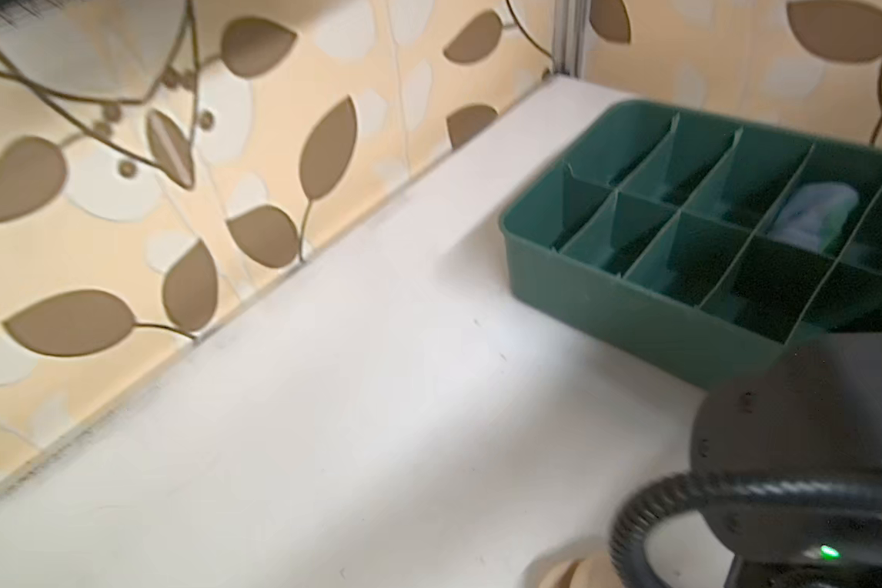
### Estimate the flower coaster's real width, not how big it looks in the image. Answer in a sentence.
This image doesn't seem to have a flower coaster in it.

